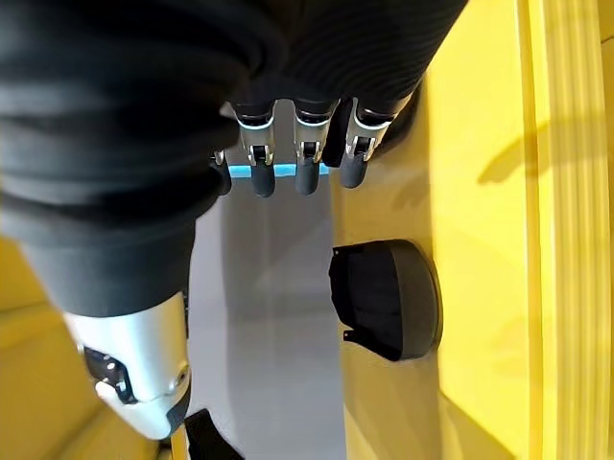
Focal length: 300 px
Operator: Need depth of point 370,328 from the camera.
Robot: 43 cm
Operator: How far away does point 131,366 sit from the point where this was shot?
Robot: 8 cm
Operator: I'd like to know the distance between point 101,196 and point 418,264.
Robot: 30 cm
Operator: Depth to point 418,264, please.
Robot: 30 cm
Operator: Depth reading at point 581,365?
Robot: 17 cm
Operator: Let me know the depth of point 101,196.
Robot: 5 cm
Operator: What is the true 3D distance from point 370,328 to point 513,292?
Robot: 24 cm
